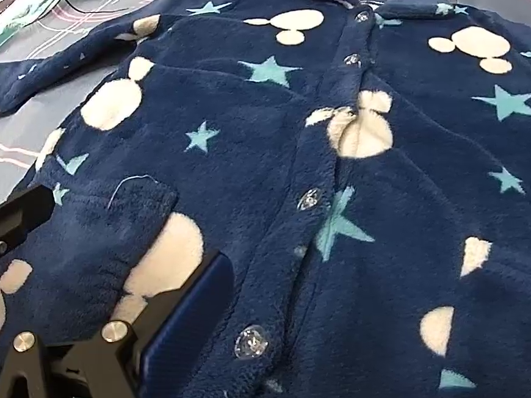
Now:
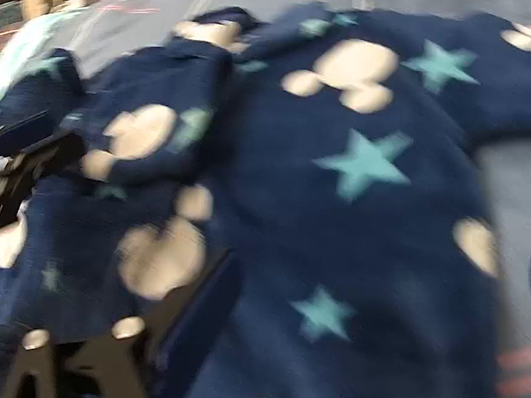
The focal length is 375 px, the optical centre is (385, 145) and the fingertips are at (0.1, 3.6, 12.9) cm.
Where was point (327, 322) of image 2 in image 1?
[509, 182]
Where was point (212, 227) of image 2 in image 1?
[393, 117]
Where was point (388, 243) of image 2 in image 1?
out of view
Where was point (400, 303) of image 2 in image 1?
out of view
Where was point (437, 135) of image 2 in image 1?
out of view
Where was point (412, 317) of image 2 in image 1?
out of view
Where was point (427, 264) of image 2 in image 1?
out of view
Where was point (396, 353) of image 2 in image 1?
out of view
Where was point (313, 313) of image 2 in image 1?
[497, 177]
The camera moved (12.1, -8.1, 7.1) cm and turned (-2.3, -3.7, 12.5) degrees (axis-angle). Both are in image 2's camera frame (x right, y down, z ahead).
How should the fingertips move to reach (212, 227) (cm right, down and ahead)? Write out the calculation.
Same point in image 1: (393, 117)
Lens distortion: too large to triangulate
Depth by eye ~ 19.6 cm
Right of the camera ~ -10.0 cm
Down from the camera ~ 4.7 cm
From the fingertips = (right, down, depth) - fingertips = (-10.0, 4.7, 19.6) - (0.1, 3.6, 12.9) = (-10.1, 1.1, 6.7) cm
Would closing now pinch that exact spot? no
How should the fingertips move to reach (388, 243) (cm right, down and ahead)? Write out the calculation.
Same point in image 1: out of view, so can't triangulate
Depth by eye ~ 17.8 cm
Right of the camera = (x - centre x) * depth / focal length = (388 - 385) * 17.8 / 375 = 0.1 cm
Down from the camera = (y - centre y) * depth / focal length = (243 - 145) * 17.8 / 375 = 4.7 cm
From the fingertips = (right, down, depth) - fingertips = (0.1, 4.7, 17.8) - (0.1, 3.6, 12.9) = (0.0, 1.1, 4.9) cm
Would closing now pinch that exact spot? no
